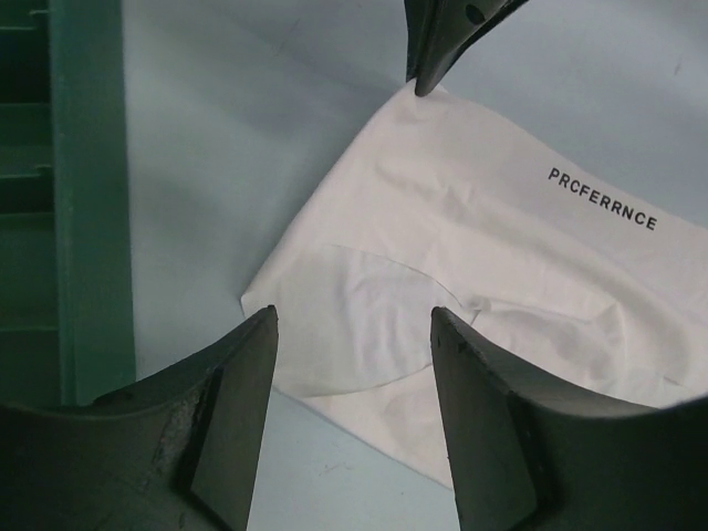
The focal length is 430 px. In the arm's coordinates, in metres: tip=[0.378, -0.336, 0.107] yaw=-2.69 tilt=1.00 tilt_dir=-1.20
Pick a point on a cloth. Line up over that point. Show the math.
Cloth: pixel (446, 207)
Going straight down, the gripper lands at: (335, 319)
Gap right in the image ≈ 0.066 m
Gap up in the image ≈ 0.066 m
Image right, in the arm's axes = (cos(yaw), sin(yaw)) = (cos(-2.69), sin(-2.69)) = (-0.900, -0.436)
Image up, in the arm's axes = (-sin(yaw), cos(yaw)) = (0.436, -0.900)
Move = gap right × image right + gap up × image up = 0.066 × (-0.900, -0.436) + 0.066 × (0.436, -0.900) = (-0.031, -0.088) m
Goal = tip + move = (0.378, -0.336) + (-0.031, -0.088) = (0.347, -0.424) m
Distance to move = √((-0.031)² + (-0.088)²) = 0.093 m
Lined up to begin with (within 0.02 m)? 0.093 ≥ 0.02, so no
